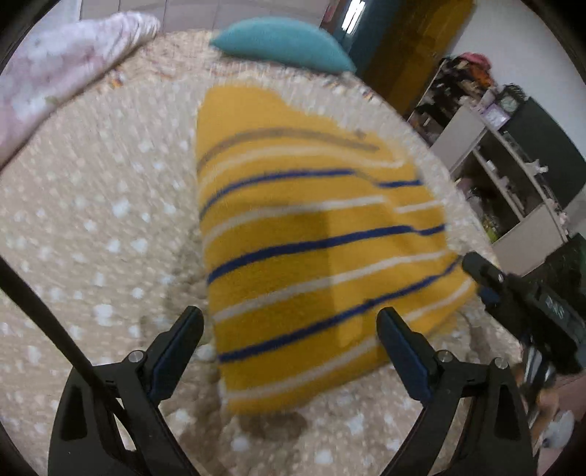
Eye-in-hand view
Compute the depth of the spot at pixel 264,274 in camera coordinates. 4.4 inches
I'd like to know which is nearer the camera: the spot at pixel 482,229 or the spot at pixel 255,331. the spot at pixel 255,331
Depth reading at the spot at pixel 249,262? 4.5 inches
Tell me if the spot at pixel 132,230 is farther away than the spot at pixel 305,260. yes
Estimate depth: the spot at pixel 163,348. 2.8 inches
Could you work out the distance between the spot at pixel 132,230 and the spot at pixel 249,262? 4.7 inches
